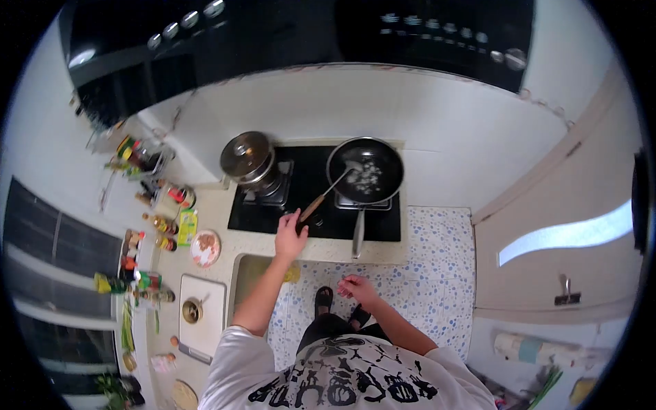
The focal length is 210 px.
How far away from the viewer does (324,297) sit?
1454 millimetres

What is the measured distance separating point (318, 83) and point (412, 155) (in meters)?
0.596

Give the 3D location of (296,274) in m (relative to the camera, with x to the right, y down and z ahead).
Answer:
(-0.238, 0.523, 1.538)

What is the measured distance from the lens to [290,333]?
137.9 cm

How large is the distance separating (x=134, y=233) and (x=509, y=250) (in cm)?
224.4

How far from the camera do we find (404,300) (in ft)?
4.587

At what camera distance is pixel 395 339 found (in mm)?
465

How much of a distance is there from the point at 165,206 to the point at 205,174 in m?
0.305

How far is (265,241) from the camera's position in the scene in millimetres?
880

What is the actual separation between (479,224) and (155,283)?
2254 mm

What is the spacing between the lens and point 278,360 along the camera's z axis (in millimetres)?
1299

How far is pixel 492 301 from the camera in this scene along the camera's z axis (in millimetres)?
1157

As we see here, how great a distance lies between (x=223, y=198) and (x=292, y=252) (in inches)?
24.13

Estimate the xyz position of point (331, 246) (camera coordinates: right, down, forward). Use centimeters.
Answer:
(1.3, 16.3, 82.9)

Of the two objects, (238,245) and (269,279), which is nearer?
(269,279)

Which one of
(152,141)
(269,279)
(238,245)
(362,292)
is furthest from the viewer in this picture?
(238,245)

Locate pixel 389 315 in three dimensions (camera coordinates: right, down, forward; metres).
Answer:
(0.161, 0.288, 0.483)

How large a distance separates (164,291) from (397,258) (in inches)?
44.19

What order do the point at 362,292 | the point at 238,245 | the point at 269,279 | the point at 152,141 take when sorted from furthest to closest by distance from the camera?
the point at 238,245 → the point at 152,141 → the point at 362,292 → the point at 269,279

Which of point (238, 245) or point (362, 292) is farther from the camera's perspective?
point (238, 245)

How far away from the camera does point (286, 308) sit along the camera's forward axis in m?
1.444

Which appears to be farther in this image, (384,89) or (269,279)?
(384,89)

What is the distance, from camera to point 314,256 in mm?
832
